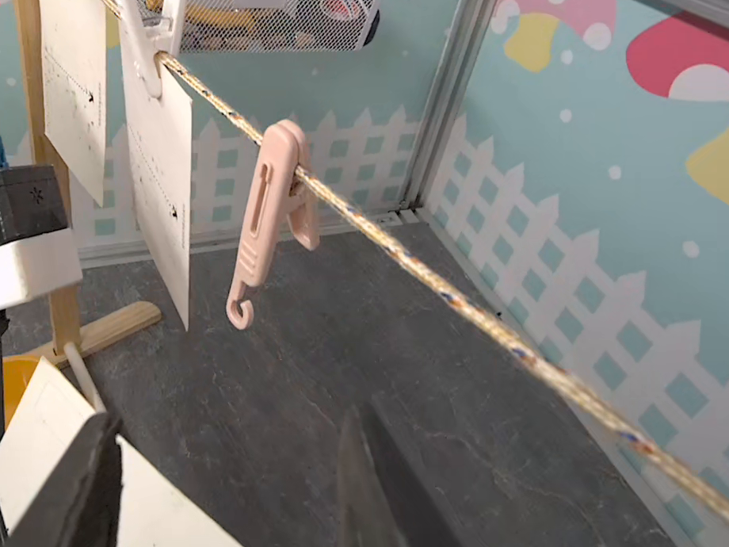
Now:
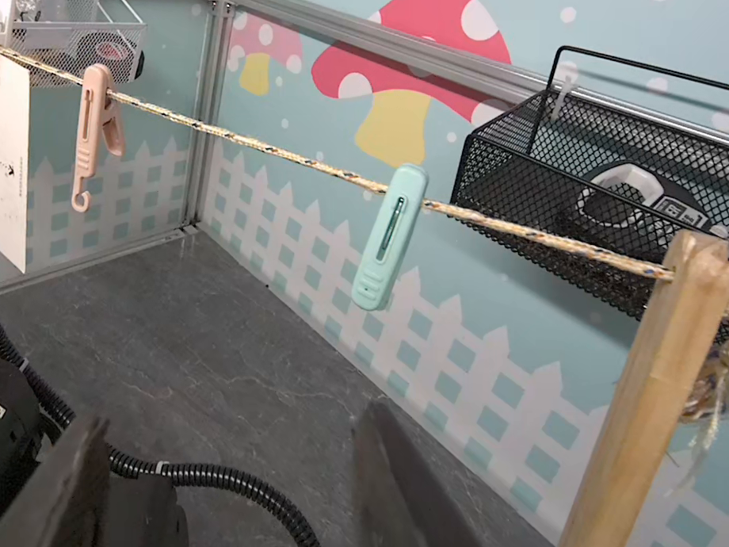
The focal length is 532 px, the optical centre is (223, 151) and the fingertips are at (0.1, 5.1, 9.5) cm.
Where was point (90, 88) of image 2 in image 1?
[269, 160]
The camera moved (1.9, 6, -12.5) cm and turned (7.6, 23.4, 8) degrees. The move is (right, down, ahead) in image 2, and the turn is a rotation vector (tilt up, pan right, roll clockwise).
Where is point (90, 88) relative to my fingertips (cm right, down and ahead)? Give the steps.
Match in image 1: (269, 160)
Lens distortion: small
With the camera's turn undone = (269, 160) rotated by (-7.6, -23.4, -8) degrees = (51, 243)
Parallax in y = 243 - 88 = 155 px
Pixels from centre = 243 - 151 = 92 px
Depth = (focal length × move down - pixels from centre × move ahead) / parallax = (532 × 6 - 92 × (-12.5)) / 155 = (3192 - (-1150)) / 155 = 4342 / 155 = 28.0 cm
Right of the camera ≈ -7.0 cm
Down from the camera ≈ -3.1 cm
From the fingertips = (right, down, depth) - fingertips = (-7.0, -3.1, 28.0) - (0.1, 5.1, 9.5) = (-7.1, -8.2, 18.5) cm
Between the fingers? no
